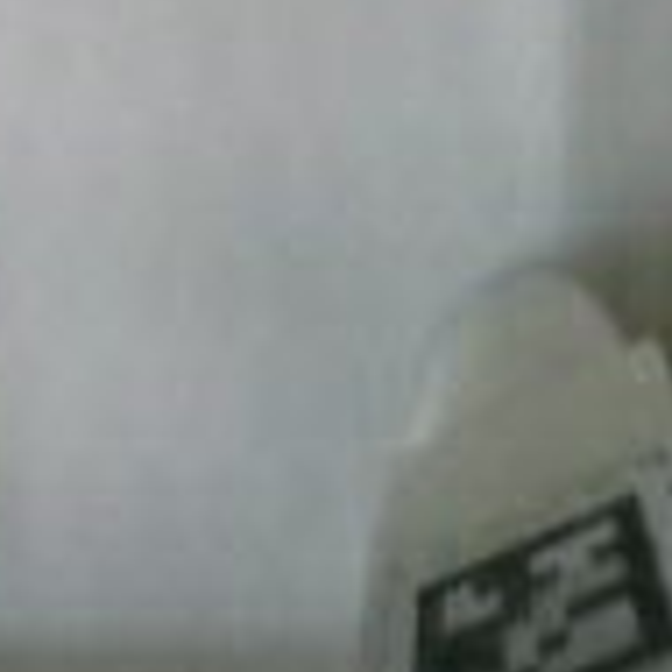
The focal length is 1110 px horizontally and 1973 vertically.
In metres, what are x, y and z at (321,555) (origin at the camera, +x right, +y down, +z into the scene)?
(-0.002, 0.017, 0.152)

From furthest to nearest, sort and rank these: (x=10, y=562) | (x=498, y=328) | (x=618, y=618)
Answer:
(x=10, y=562) > (x=498, y=328) > (x=618, y=618)

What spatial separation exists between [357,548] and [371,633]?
0.194 feet

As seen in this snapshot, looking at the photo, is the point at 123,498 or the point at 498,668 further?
the point at 123,498

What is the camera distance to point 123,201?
5.83 inches

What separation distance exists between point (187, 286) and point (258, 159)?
13 mm

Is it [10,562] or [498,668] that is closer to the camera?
[498,668]

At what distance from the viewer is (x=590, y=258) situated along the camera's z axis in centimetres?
14.3

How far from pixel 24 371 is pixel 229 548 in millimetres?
29

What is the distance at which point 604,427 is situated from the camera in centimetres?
10.4

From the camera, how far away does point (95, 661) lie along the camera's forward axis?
157 mm

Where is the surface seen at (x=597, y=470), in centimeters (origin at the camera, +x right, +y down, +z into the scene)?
(2.3, 0.7, 9.8)

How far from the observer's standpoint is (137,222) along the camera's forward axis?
14.8cm

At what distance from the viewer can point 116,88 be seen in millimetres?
146

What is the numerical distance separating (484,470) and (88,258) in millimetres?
63

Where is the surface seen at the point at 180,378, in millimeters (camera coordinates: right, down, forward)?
(-20, 3, 151)

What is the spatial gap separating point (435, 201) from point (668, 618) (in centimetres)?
7.2

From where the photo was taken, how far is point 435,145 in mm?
143

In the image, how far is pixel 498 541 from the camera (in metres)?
0.10

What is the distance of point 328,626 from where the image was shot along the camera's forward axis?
0.15 meters

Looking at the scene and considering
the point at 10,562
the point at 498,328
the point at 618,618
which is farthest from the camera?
the point at 10,562

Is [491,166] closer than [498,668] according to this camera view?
No
